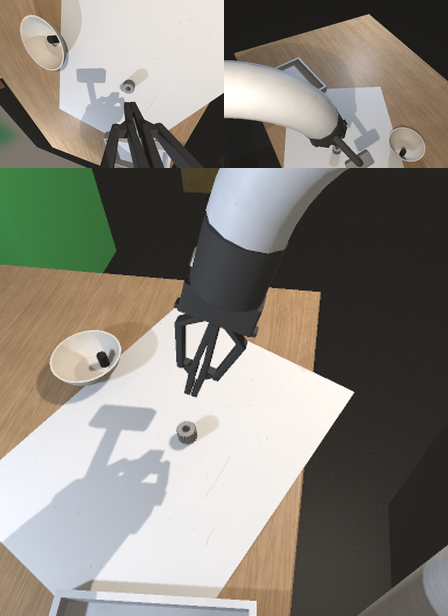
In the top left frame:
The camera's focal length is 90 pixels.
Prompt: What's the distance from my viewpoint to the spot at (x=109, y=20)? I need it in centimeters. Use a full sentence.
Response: The camera is separated from the spot at (x=109, y=20) by 16.5cm.

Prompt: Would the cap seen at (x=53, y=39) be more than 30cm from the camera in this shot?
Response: Nope

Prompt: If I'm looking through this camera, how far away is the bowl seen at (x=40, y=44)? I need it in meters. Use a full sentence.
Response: From the lens, the bowl seen at (x=40, y=44) is about 0.225m away.

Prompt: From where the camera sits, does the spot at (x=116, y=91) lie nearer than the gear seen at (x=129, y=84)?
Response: Nope

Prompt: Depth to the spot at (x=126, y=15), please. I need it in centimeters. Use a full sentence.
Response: In this image, the depth of the spot at (x=126, y=15) is roughly 15.4cm.

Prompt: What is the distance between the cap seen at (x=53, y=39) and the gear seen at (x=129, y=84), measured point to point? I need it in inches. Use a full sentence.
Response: The distance separating the cap seen at (x=53, y=39) and the gear seen at (x=129, y=84) is roughly 7.4in.

